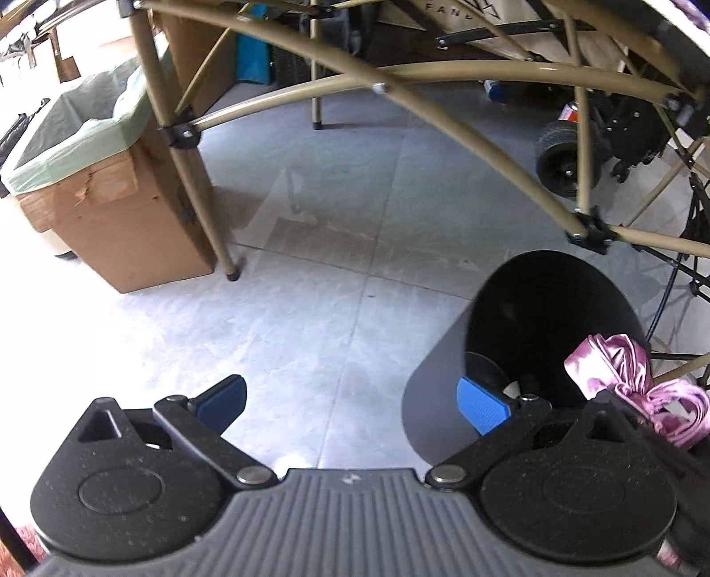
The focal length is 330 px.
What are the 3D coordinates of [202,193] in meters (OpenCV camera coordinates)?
(-0.180, -0.123, 0.352)

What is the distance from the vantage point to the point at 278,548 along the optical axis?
39 millimetres

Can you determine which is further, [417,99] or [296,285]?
[296,285]

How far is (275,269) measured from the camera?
549mm

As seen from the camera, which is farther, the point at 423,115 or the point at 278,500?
the point at 423,115

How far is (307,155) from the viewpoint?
668 mm

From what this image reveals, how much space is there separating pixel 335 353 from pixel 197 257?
0.265m

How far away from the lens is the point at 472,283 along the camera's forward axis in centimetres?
55.7

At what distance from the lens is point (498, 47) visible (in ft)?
1.513

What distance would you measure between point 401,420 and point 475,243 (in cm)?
35.0

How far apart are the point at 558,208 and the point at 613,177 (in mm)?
881

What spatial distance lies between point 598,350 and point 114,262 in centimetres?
61.0

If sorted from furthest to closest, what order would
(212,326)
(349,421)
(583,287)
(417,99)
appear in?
(212,326) > (349,421) > (583,287) > (417,99)

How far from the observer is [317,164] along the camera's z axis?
2.155 ft

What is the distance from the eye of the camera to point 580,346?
193 mm

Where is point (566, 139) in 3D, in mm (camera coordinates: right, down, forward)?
(461, -340, 550)

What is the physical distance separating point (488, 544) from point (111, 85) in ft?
2.027

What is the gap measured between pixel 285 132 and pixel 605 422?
2.592 feet

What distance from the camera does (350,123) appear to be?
0.722m

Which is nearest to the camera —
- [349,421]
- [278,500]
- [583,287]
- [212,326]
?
[278,500]

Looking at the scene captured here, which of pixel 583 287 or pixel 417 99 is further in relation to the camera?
pixel 583 287

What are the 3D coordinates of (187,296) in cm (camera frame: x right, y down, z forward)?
(-28.5, 0.0, 51.8)

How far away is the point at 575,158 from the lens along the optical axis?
1.868ft
